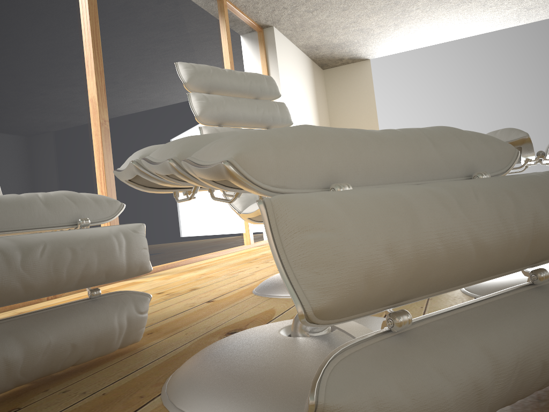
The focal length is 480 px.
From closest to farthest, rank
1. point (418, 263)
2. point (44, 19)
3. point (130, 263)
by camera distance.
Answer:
point (418, 263)
point (130, 263)
point (44, 19)

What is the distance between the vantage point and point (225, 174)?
0.52 m

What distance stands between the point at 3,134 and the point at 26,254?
159cm

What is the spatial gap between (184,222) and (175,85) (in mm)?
1055

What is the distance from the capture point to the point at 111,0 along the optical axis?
3055 millimetres

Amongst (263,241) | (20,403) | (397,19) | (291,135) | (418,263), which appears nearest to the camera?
(418,263)

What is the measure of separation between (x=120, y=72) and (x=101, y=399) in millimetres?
2590

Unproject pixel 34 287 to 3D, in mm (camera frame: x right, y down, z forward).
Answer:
(-446, 178, 881)

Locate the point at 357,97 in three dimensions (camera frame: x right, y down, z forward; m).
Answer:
(1.27, -1.44, 7.25)

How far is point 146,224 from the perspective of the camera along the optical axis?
10.2 feet

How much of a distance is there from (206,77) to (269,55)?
367cm

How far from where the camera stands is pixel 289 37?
5.90 meters

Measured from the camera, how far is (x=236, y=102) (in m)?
2.04

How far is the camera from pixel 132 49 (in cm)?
319

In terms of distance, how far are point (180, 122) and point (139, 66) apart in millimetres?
553

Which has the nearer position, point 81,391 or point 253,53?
point 81,391

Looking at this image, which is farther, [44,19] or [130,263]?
[44,19]

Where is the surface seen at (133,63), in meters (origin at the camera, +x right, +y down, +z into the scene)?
(-0.95, -0.86, 3.18)

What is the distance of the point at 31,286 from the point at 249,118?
1353 mm

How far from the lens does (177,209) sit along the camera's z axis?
345 cm

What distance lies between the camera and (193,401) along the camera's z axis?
715 millimetres

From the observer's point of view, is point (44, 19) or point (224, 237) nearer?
point (44, 19)

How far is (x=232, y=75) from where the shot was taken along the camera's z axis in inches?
83.6
